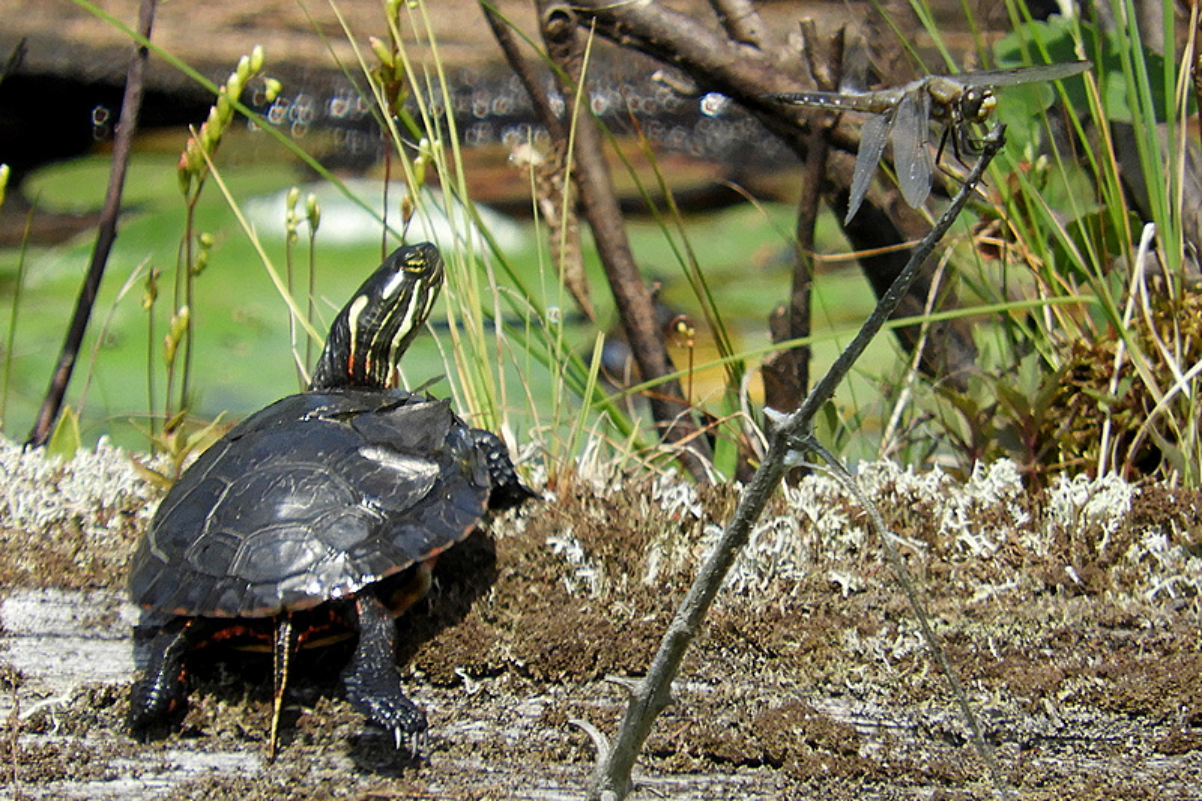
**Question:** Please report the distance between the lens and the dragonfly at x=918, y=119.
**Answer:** ~12.9 in

